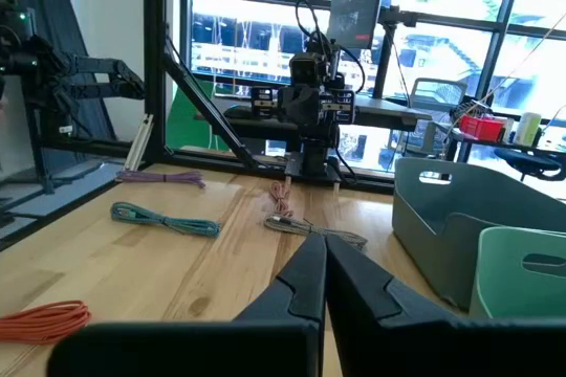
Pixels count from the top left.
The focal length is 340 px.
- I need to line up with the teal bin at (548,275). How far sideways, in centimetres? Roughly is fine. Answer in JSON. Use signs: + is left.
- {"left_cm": -24}
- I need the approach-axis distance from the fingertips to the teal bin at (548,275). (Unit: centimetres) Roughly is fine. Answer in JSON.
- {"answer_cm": 19}
